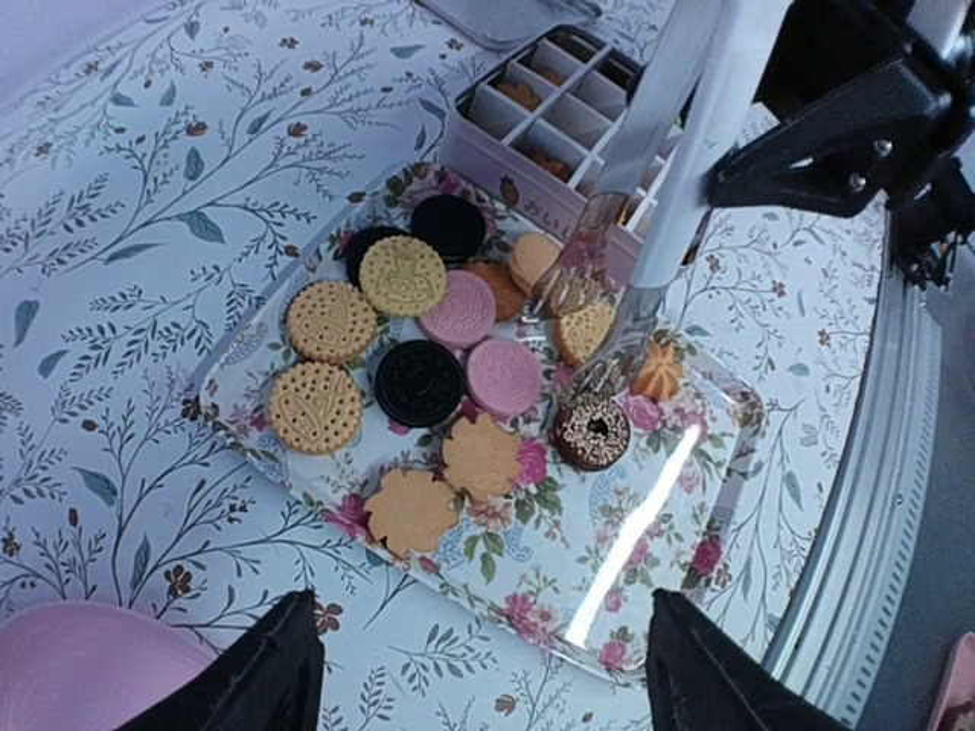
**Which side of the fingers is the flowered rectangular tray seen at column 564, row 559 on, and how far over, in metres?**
Right 0.043 metres.

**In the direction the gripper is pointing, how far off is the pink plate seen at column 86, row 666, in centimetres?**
2.8 centimetres.

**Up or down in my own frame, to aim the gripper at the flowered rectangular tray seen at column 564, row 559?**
Down.

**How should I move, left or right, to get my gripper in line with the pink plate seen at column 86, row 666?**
Left.

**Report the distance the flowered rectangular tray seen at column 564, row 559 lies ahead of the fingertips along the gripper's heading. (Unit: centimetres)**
13.0 centimetres.

